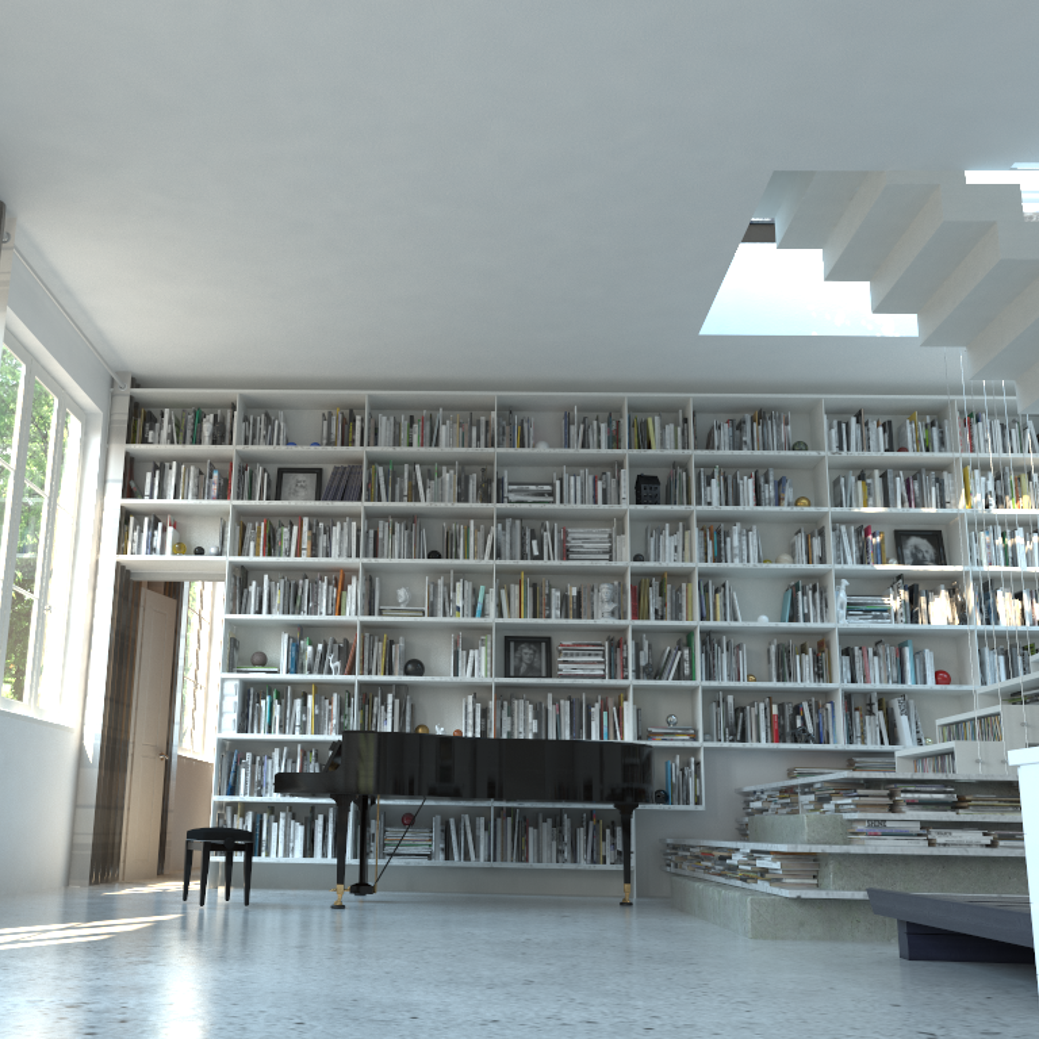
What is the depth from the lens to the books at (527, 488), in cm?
783.2
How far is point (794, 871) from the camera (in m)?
4.747
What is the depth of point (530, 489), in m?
7.810
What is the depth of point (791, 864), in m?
4.750
